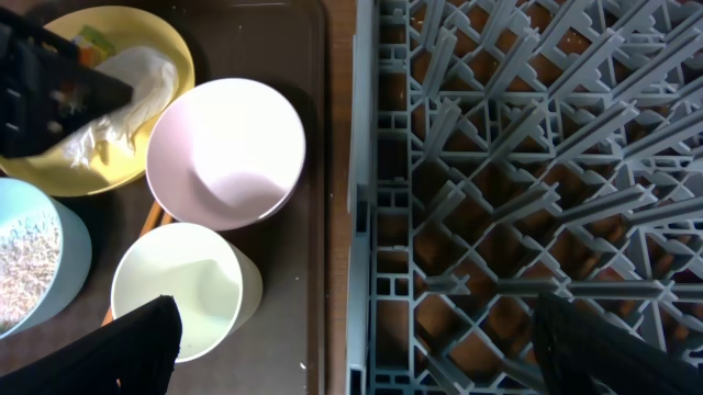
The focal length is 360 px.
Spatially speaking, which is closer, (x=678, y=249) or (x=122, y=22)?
(x=678, y=249)

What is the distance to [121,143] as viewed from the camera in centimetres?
30.5

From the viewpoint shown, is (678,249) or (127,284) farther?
(678,249)

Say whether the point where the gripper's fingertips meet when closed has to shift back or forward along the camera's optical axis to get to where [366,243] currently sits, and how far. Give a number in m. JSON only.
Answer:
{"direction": "forward", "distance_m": 0.096}

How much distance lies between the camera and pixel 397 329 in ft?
0.861

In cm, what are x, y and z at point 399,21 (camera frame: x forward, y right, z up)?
(32.2, 4.6, 15.8)

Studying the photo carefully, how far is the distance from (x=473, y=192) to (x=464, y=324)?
9.8 centimetres

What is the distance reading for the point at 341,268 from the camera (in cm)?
27.7

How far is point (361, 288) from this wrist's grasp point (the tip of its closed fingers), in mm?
87

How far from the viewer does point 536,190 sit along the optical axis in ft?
0.676

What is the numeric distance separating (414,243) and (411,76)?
0.141 metres

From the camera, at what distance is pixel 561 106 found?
29.4cm

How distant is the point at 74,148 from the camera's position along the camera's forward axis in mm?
289

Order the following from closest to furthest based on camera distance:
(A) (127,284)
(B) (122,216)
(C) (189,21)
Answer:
(A) (127,284) → (B) (122,216) → (C) (189,21)

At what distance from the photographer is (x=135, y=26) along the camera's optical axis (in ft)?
1.085

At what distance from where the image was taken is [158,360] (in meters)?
0.086

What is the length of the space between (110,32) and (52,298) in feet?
0.802

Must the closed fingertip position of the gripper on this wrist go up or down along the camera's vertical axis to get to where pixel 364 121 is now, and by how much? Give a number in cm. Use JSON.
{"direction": "up", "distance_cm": 7.7}

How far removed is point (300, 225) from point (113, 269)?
0.506ft

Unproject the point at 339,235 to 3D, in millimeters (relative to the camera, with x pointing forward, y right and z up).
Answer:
(284, -6, -31)

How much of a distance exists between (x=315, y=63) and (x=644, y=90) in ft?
0.918

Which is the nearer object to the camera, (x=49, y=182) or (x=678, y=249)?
(x=678, y=249)

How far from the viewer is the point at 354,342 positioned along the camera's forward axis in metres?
0.172

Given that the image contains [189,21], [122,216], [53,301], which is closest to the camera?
[53,301]

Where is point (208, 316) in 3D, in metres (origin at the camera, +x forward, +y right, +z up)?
(0.265, -0.104, -0.090)

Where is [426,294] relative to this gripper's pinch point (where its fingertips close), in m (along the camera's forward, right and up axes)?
(0.165, 0.058, -0.037)
